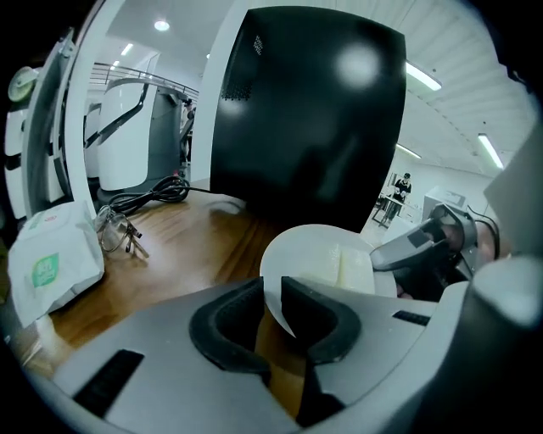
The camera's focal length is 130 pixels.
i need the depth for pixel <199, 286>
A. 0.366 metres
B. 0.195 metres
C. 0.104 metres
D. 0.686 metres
B
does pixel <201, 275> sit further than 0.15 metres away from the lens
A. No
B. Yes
B
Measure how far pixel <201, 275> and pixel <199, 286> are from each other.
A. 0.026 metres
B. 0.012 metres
A
